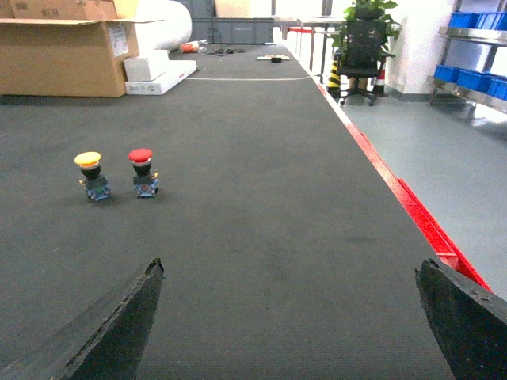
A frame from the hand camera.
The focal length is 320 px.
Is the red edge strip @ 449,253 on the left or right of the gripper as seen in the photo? Compared with the jaws, the red edge strip @ 449,253 is off to the right.
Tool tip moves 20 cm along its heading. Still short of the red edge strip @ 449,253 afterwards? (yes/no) yes
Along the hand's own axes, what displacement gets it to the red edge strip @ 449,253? The fingertips will meet the red edge strip @ 449,253 after a gripper-frame move of 25.3 cm to the right, 22.1 cm down and 27.1 cm forward.
